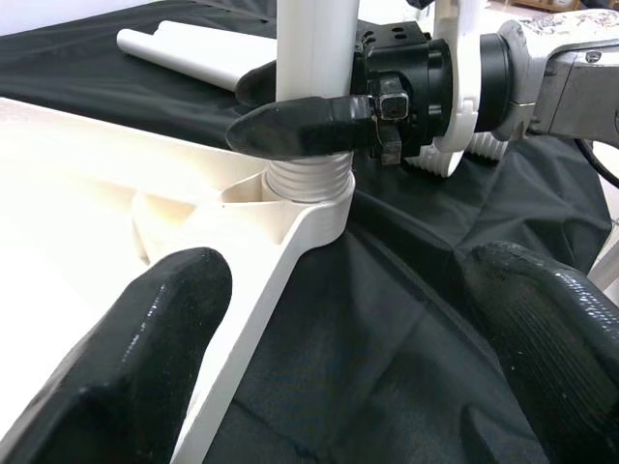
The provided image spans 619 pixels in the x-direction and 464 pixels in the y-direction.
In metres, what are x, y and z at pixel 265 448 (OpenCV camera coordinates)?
(-0.021, 0.088, 0.161)

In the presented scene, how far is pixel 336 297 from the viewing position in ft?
0.726

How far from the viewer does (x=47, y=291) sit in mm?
203

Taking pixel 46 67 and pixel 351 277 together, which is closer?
pixel 351 277

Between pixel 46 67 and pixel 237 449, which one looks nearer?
pixel 237 449

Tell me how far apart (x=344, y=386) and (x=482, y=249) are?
11.5 centimetres

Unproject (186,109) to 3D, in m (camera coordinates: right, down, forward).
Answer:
(-0.122, -0.116, 0.369)

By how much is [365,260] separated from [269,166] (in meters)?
0.082

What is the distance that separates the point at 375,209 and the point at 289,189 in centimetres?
8.0

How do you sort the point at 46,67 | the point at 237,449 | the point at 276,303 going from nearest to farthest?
the point at 237,449
the point at 276,303
the point at 46,67

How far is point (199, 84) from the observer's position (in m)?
0.424

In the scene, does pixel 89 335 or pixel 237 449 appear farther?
pixel 237 449

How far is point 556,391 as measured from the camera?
0.065m

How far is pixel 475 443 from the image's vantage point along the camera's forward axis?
16.6 cm

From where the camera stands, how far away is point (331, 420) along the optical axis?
0.562 feet

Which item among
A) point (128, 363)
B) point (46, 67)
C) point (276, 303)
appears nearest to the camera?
point (128, 363)

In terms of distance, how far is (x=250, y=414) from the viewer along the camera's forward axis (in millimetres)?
171

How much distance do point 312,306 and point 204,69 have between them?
309 millimetres

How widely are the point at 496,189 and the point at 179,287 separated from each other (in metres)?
0.313

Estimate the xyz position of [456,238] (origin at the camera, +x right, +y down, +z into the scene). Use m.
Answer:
(0.097, 0.004, 0.273)

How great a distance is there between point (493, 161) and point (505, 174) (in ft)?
0.062

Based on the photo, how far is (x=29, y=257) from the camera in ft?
0.717

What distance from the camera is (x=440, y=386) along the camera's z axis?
18.4cm
